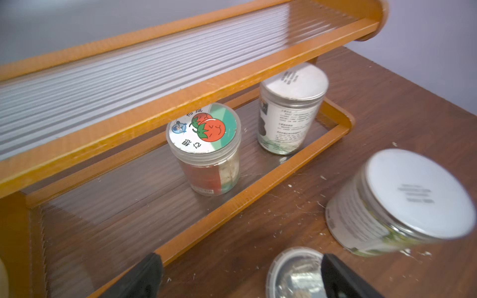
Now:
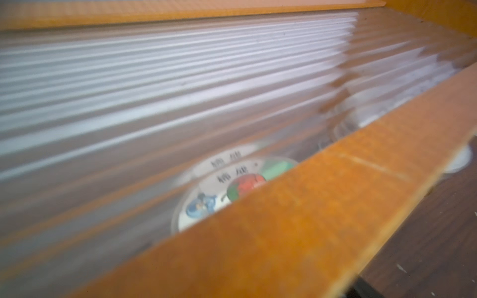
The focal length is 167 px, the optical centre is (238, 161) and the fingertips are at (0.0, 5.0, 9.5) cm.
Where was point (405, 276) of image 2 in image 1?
[324, 181]
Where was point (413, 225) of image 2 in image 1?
[340, 153]
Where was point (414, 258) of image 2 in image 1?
[334, 171]
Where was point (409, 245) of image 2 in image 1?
[333, 165]
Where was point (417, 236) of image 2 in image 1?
[341, 159]
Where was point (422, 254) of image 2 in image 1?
[340, 169]
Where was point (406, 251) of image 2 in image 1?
[329, 168]
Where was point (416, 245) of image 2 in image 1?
[338, 164]
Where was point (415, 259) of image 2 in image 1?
[334, 172]
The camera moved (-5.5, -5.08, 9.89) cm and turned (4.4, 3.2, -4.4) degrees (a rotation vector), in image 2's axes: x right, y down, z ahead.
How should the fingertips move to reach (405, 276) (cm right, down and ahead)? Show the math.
Same point in image 1: (324, 181)
Lens distortion: small
Without the rotation = (324, 181) rotated by (-4.4, -3.2, 4.4) degrees = (311, 200)
Parallax in x = 311 - 405 = -94 px
Pixels from centre = 311 - 238 = 73 px
Depth = (focal length * move right - pixels from centre * move ahead) / parallax = (167 * (-5.5) - 73 * 9.89) / (-94) = (-918.5 - 721.97) / (-94) = -1640.47 / (-94) = 17.5 cm
Right of the camera ≈ 17.5 cm
Down from the camera ≈ 11.3 cm
From the fingertips = (right, down, depth) - fingertips = (17.5, 11.3, 17.5) - (0.0, 5.0, 9.5) = (17.5, 6.3, 8.0) cm
Would closing now pinch that exact spot? no
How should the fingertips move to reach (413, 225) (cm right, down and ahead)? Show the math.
Same point in image 1: (340, 153)
Lens distortion: small
Without the rotation = (340, 153) rotated by (-4.4, -3.2, 4.4) degrees = (328, 173)
Parallax in x = 328 - 413 = -85 px
Pixels from centre = 328 - 238 = 90 px
Depth = (focal length * move right - pixels from centre * move ahead) / parallax = (167 * (-5.5) - 90 * 9.89) / (-85) = (-918.5 - 890.1) / (-85) = -1808.6 / (-85) = 21.3 cm
Right of the camera ≈ 22.3 cm
Down from the camera ≈ 7.5 cm
From the fingertips = (right, down, depth) - fingertips = (22.3, 7.5, 21.3) - (0.0, 5.0, 9.5) = (22.3, 2.5, 11.8) cm
Would closing now pinch that exact spot? no
